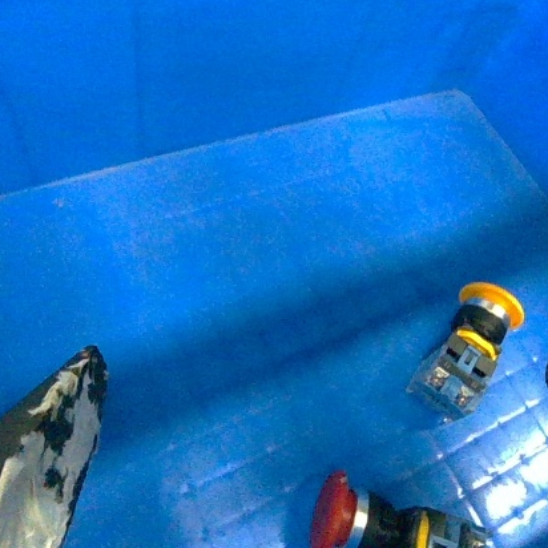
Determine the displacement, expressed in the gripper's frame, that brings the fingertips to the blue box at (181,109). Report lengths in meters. left 0.069; down 0.023; forward 0.235
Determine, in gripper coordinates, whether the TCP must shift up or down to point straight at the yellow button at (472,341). down
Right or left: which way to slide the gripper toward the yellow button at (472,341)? right
